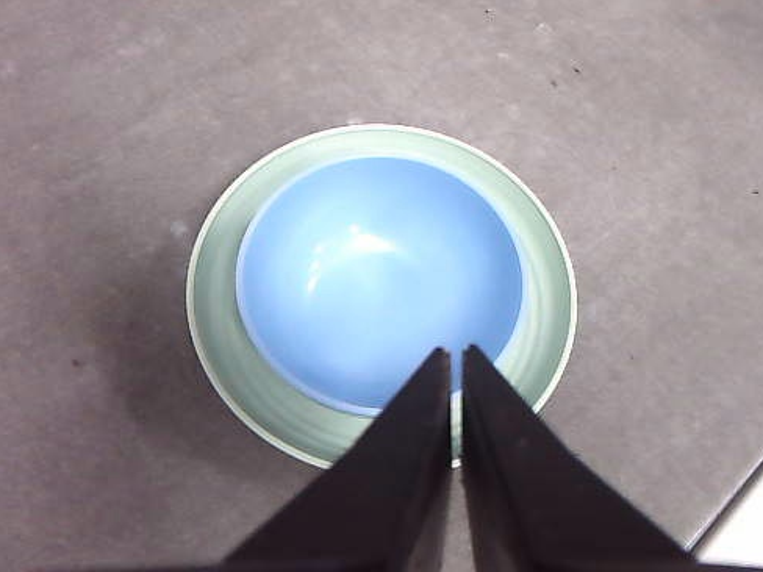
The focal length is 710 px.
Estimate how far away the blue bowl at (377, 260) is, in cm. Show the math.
Physical size ≈ 14.3 cm
Edge pixels: (248, 335), (501, 219)
Size in pixels = sqrt((501 - 248)^2 + (335 - 219)^2) = 278 px
Distance = focal length * physical size / size in pixels = 710 * 14.3 / 278 = 36.5 cm
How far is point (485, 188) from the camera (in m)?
0.43
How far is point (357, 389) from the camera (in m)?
0.35
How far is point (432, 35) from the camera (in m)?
0.51
